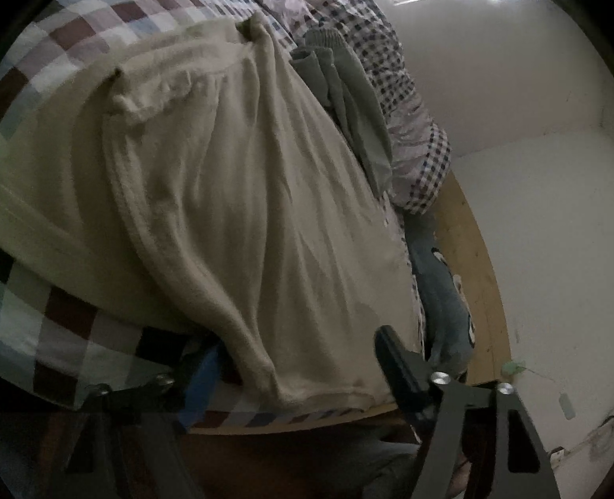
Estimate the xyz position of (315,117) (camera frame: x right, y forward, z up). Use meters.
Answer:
(0.009, 0.222, 0.134)

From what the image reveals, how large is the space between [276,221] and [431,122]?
117.2 centimetres

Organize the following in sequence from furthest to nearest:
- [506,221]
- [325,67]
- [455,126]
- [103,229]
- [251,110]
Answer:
[455,126], [506,221], [325,67], [251,110], [103,229]

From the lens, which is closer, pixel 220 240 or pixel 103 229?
pixel 103 229

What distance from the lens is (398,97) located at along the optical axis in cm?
86.0

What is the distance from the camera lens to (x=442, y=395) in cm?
6.0

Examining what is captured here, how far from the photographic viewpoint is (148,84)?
75 mm

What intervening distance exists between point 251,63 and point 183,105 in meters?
0.09

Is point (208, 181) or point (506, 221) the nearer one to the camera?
point (208, 181)

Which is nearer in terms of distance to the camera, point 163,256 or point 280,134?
point 163,256

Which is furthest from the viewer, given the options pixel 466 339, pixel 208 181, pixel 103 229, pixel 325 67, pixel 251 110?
pixel 466 339

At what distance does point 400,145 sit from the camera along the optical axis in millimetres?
886

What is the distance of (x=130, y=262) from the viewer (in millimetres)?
79

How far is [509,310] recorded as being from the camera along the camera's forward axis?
0.89m

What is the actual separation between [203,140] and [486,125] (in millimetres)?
1906

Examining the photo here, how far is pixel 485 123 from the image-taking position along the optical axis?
1.19 meters

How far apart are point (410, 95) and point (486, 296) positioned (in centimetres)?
101.2

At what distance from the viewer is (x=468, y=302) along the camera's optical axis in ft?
3.21

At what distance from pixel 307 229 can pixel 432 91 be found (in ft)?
5.04

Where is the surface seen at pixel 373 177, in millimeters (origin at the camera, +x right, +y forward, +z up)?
(156, 542, 170)

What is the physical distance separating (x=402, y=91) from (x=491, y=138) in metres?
1.03

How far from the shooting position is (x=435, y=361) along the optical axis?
64.4 cm

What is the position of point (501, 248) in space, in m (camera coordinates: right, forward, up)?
(1.086, 1.048, 0.031)
